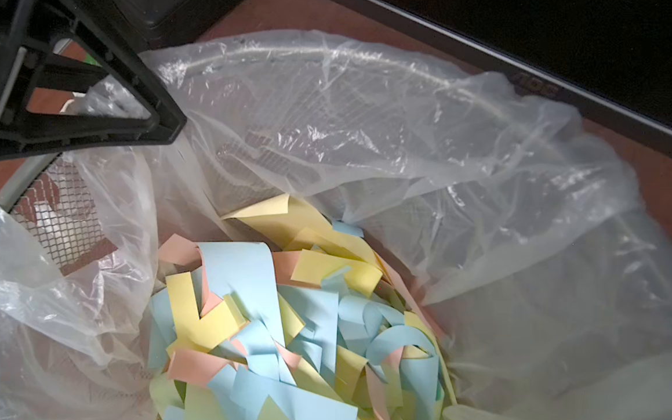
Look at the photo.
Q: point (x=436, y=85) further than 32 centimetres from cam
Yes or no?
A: No
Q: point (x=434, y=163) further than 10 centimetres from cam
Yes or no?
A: Yes
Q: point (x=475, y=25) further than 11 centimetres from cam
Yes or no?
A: Yes
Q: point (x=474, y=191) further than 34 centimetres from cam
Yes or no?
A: No
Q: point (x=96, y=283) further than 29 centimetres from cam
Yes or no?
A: No
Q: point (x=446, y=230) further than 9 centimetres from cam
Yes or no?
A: Yes
